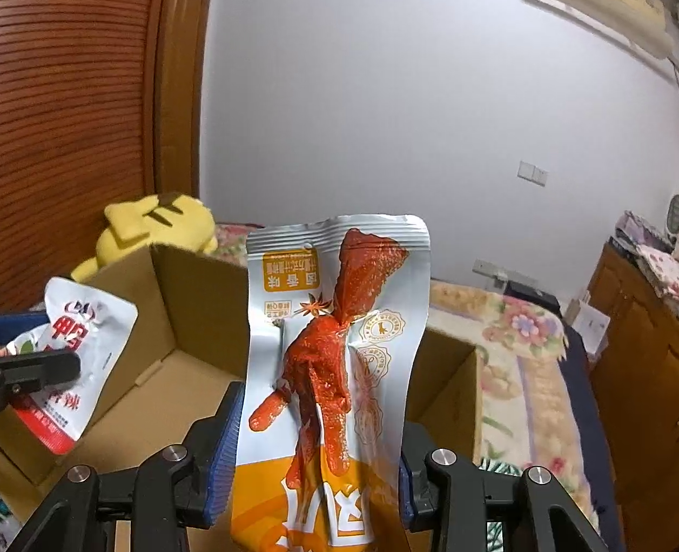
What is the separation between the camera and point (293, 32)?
1.483 meters

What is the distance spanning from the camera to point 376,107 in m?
1.597

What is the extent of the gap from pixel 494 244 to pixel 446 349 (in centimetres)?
173.2

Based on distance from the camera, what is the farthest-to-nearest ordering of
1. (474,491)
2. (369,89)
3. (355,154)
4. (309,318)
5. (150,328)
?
1. (355,154)
2. (369,89)
3. (150,328)
4. (309,318)
5. (474,491)

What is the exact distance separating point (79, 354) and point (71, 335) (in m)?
0.012

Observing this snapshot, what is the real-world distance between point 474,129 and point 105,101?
63.09 inches

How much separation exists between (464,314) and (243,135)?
1615 mm

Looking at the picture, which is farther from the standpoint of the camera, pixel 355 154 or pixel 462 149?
pixel 355 154

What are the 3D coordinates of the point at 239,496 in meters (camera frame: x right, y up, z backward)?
(-0.029, -0.067, -0.082)

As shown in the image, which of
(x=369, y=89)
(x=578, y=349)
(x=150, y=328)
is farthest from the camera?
(x=369, y=89)

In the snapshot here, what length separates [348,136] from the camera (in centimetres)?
170.8

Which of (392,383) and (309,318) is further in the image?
(309,318)

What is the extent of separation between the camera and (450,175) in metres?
1.655

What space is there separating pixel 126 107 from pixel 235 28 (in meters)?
1.238

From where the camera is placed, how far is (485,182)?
63.56 inches

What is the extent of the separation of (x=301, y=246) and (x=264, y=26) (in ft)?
6.621

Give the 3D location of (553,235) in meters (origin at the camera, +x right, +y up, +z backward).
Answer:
(1.224, 0.252, -1.610)

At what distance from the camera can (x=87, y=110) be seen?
628 millimetres

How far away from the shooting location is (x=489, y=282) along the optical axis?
72.86 inches

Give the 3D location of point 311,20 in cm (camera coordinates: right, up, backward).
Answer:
(-11.0, 140.8, -142.8)

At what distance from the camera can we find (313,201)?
1938mm

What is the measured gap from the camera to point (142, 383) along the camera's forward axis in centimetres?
28.0
